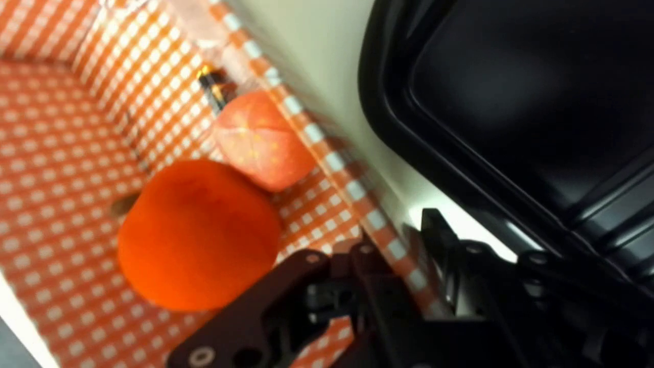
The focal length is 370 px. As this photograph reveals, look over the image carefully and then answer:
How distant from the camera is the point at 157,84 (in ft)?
0.83

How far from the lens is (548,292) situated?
0.370ft

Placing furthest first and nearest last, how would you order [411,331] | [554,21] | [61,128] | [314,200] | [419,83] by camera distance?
[61,128] → [314,200] → [419,83] → [554,21] → [411,331]

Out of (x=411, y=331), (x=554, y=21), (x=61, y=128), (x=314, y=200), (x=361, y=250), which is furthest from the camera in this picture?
(x=61, y=128)

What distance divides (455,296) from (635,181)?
3.91 inches

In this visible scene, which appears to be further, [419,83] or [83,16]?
[83,16]

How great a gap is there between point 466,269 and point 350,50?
12.9 cm

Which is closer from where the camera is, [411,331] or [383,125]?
[411,331]

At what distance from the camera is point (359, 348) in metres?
0.09

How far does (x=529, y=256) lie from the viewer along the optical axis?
0.12 metres

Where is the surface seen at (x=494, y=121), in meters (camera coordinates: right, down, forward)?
(0.077, -0.030, 0.174)

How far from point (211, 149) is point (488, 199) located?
175mm

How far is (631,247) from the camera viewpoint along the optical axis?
0.16 metres

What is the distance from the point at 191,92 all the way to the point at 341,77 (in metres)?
0.10

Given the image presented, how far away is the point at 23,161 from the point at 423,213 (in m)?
0.23

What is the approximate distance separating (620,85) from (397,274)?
121 millimetres

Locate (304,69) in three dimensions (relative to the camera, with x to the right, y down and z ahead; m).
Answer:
(-0.014, -0.065, 0.211)

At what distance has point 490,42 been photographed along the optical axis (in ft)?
0.54

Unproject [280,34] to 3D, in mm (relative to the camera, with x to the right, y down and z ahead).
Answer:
(-27, -85, 211)

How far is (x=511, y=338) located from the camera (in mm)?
79

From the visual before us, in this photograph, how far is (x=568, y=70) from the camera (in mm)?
155

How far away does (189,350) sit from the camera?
0.276 ft

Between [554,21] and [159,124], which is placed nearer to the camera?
[554,21]
